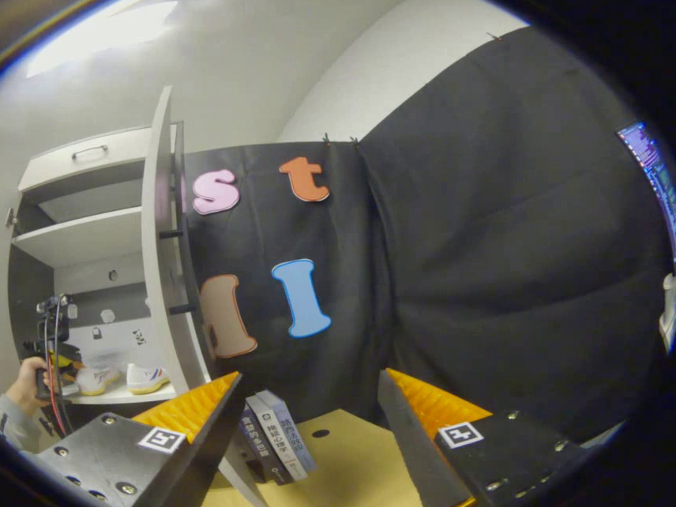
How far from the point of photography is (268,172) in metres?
1.026

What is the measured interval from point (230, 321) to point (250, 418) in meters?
0.449

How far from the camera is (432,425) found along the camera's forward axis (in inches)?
3.11

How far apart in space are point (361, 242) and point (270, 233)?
0.365 metres

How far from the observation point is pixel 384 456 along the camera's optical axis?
0.420 meters

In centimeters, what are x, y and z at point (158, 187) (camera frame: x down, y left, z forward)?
(-9.7, 21.5, 24.4)

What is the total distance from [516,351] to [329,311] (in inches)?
26.42

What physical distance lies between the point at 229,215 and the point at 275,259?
266 millimetres

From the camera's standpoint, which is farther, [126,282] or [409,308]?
[409,308]

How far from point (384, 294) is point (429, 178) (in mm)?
548

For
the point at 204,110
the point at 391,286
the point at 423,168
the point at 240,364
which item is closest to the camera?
the point at 240,364

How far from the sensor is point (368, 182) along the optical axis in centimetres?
116.4

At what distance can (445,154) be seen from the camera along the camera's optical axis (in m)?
0.805

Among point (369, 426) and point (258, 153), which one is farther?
point (258, 153)

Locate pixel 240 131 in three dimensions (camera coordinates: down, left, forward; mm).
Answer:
(-1461, 961, 2211)

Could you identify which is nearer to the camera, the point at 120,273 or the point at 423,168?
the point at 120,273

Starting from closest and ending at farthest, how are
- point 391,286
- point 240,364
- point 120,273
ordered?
point 120,273 < point 240,364 < point 391,286

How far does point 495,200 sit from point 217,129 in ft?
8.191

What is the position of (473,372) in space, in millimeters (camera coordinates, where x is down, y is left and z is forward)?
(440, -475, 685)

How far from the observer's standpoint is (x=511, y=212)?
619 millimetres

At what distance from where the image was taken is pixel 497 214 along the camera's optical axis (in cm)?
65.9

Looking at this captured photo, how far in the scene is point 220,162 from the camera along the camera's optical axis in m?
0.966

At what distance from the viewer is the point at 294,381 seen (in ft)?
2.522
